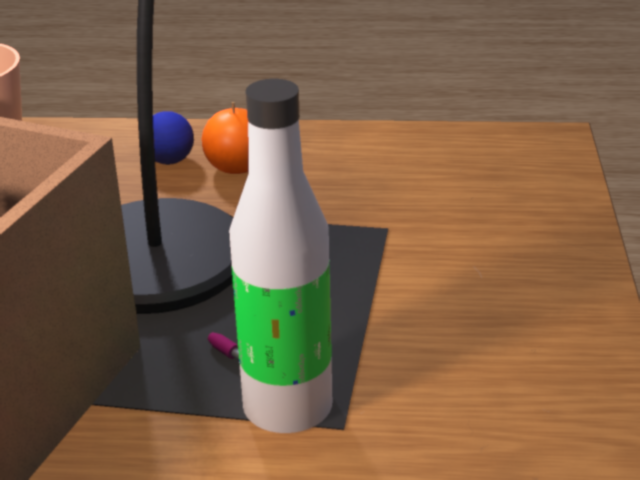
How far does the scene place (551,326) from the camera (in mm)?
838

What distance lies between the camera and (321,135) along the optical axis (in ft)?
3.589

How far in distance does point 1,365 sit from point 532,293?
40.4 cm

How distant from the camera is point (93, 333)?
2.490ft

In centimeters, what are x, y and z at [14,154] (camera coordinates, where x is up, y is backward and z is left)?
(5.6, -76.0, 20.2)

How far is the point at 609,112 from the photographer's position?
2.649 meters

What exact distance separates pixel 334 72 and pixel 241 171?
1.883 meters

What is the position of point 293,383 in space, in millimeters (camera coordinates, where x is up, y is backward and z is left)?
(-90, -725, 17)

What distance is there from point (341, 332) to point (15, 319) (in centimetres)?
25.5

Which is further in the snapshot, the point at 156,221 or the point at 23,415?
the point at 156,221

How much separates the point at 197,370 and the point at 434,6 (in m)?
2.553

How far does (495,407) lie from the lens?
766 millimetres

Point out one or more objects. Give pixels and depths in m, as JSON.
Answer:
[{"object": "ball", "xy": [172, 137], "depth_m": 1.022}]

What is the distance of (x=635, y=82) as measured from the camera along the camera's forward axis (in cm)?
277.8

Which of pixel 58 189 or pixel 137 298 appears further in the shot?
pixel 137 298

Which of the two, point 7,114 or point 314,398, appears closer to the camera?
point 314,398

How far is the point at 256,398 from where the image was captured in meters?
0.740

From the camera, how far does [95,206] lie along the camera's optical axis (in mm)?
730
